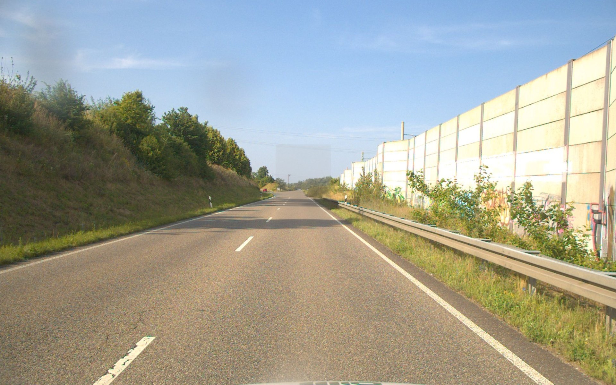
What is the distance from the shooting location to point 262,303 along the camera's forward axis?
7161 mm

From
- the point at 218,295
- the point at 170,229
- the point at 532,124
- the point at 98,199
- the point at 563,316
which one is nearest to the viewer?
the point at 563,316

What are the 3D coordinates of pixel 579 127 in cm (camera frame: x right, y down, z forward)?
(956, -213, 1860)

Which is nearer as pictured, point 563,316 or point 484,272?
point 563,316

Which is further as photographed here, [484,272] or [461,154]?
[461,154]

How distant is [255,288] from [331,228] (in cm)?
1314

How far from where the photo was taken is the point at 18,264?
1025 centimetres

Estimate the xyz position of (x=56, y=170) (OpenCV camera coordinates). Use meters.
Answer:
(-11.71, -0.80, 23.65)

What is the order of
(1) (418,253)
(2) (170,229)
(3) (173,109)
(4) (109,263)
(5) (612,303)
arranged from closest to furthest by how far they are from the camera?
(5) (612,303) < (4) (109,263) < (1) (418,253) < (2) (170,229) < (3) (173,109)

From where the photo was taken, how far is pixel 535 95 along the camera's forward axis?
73.4 ft

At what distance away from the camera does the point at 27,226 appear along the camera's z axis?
16824 mm

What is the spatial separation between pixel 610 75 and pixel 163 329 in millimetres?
16335

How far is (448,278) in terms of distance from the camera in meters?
8.77

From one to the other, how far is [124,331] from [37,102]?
91.4 ft

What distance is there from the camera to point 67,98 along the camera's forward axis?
1218 inches

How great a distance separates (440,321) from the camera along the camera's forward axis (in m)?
6.11

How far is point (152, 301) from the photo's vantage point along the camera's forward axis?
709 centimetres

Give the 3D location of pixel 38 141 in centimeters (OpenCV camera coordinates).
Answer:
(-1383, -232, 2610)

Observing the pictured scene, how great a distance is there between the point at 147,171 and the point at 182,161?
46.9ft

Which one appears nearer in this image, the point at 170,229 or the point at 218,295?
the point at 218,295

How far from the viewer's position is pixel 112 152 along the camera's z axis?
3635 cm

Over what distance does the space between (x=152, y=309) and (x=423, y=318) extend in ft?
11.1

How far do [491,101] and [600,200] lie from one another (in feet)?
38.9
